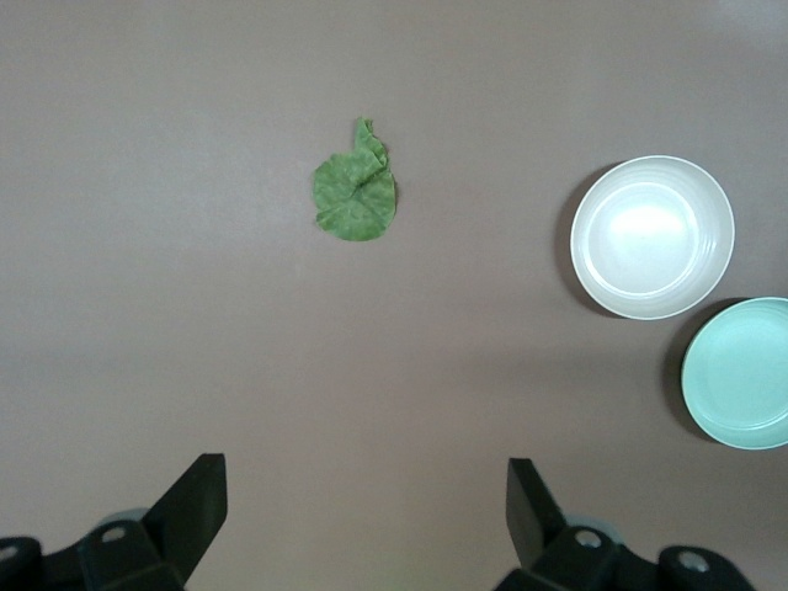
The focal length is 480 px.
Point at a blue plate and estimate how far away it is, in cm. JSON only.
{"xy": [734, 374], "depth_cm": 61.4}
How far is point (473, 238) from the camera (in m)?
0.600
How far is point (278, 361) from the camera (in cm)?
62.4
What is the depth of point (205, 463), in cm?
14.3
